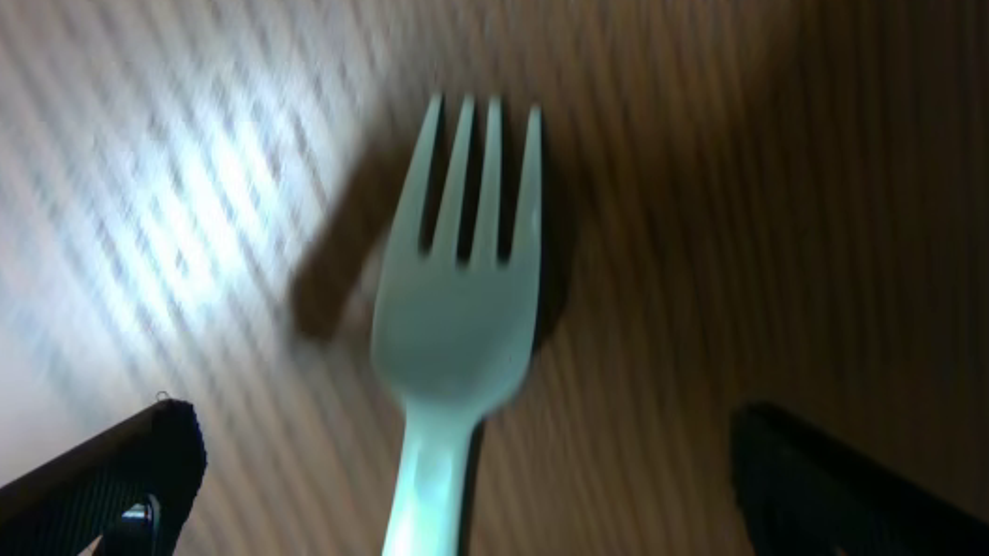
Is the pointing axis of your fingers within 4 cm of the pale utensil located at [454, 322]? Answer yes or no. Yes
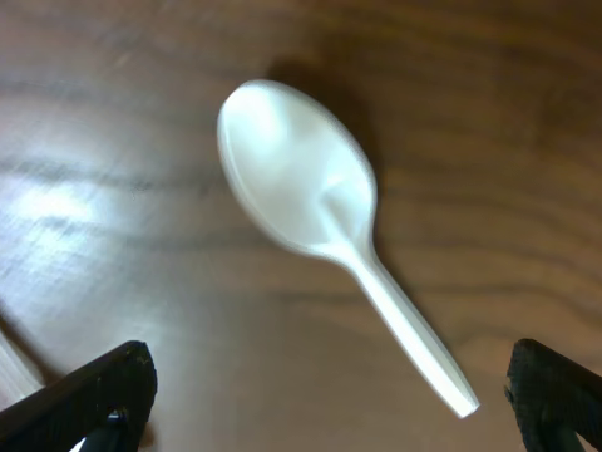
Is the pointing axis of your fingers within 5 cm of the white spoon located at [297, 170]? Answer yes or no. Yes
